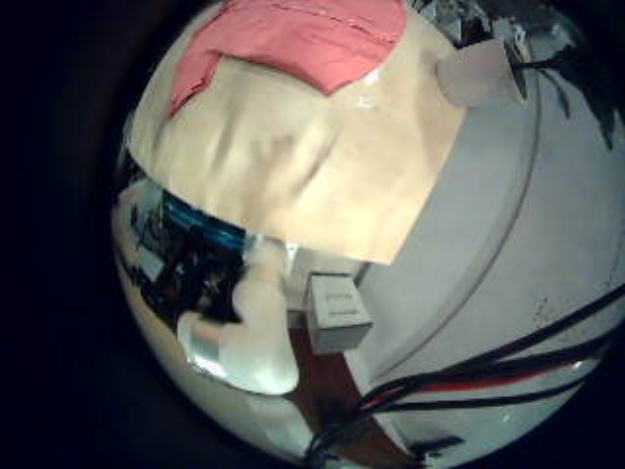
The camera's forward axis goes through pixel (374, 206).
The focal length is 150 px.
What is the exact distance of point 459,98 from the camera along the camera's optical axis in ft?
1.010

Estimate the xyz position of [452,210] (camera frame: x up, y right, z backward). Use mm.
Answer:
(-21, 451, -794)

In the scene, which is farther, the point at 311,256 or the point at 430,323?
the point at 311,256

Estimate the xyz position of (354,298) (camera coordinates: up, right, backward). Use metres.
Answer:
(-0.748, -0.167, -1.073)

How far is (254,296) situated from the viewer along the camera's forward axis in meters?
0.149

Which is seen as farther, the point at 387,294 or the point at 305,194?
the point at 387,294

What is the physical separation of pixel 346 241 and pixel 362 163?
0.634ft

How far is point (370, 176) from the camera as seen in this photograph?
0.329 meters

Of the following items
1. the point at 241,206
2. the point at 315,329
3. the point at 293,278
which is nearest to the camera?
the point at 241,206

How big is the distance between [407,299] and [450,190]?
74.6 centimetres

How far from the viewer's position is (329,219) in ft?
1.056

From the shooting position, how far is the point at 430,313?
0.680 m

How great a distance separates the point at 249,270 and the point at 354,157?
301mm

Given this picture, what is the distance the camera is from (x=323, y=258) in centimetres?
118.4

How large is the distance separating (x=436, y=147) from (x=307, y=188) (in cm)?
35.2

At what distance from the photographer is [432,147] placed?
0.373 m

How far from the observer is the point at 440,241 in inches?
31.40

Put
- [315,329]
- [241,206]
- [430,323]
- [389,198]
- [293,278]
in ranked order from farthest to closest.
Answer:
[293,278]
[315,329]
[430,323]
[389,198]
[241,206]

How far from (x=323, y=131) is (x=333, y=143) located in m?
0.030

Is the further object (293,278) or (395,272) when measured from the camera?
(293,278)

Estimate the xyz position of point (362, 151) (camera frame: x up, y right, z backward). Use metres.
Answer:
(0.118, -0.027, -0.303)

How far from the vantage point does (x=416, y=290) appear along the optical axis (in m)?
0.807

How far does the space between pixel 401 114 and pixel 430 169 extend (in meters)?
0.170
